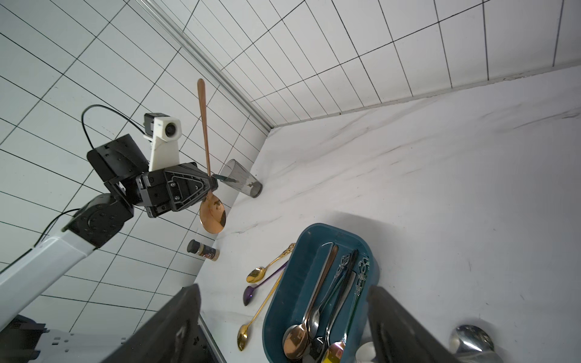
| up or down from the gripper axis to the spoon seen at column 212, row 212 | Down. |
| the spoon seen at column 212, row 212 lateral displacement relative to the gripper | Left: 10.4 cm. |
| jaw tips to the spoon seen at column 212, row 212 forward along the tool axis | 18.6 cm. |
